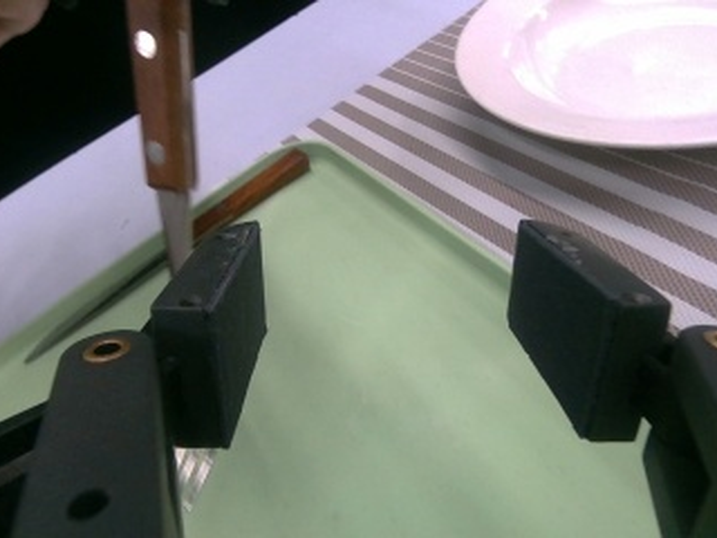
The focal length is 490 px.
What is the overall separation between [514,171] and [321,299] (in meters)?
0.12

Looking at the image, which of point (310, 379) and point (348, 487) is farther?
point (310, 379)

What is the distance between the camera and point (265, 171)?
30.5 centimetres

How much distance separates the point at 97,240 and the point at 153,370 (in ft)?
1.04

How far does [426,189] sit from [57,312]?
0.23 metres

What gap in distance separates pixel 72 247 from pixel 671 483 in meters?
0.38

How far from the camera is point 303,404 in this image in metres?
0.21

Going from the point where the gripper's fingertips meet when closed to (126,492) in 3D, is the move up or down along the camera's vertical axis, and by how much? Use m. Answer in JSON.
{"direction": "down", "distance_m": 0.017}

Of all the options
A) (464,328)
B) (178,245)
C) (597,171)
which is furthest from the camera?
(597,171)

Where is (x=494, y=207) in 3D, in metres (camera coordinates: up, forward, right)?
(0.031, 0.249, 0.069)

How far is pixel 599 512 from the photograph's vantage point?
153 mm

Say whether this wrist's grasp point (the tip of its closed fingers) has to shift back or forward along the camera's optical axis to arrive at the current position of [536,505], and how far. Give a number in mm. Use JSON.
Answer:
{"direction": "forward", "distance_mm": 47}

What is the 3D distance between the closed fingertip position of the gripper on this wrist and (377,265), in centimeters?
13.1

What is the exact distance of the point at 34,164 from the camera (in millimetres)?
485

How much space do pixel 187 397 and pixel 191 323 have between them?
0.043 feet

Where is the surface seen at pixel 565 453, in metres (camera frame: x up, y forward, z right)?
(-0.063, 0.166, 0.070)

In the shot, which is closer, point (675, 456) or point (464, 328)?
point (675, 456)

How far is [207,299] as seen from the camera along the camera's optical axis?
0.248 feet

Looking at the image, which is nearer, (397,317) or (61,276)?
(397,317)

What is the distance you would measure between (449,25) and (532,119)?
0.634 ft

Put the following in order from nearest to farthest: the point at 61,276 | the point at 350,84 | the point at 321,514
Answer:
the point at 321,514
the point at 61,276
the point at 350,84

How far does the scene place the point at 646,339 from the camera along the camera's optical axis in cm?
7.4

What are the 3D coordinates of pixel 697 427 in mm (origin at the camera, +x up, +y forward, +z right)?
(-20, 63, 44)

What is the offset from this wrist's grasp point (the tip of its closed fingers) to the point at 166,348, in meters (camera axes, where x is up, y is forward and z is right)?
(-0.006, -0.037, -0.037)

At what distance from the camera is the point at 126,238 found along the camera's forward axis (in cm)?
33.3

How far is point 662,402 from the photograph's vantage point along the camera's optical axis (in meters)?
0.07

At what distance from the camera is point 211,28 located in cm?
51.0
